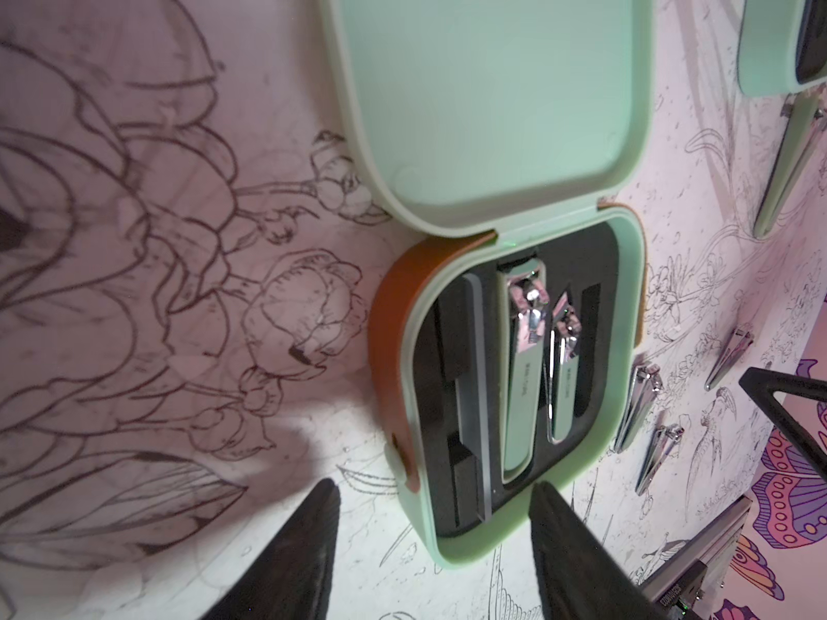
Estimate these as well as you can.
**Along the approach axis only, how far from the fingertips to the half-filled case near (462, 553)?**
About 9 mm.

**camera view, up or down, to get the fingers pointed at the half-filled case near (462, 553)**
Move down in the image.

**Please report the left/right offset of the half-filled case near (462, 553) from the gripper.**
9 mm to the right, roughly.

